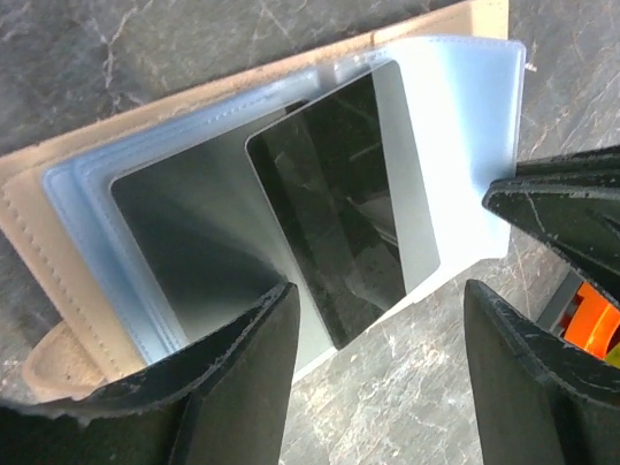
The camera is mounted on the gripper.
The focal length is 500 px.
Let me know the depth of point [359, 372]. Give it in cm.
20.2

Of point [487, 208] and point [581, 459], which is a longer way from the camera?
point [487, 208]

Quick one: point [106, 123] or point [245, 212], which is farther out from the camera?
point [245, 212]

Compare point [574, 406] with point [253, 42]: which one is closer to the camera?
point [574, 406]

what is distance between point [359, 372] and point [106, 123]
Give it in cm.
13.3

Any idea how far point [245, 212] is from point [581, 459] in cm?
10.7

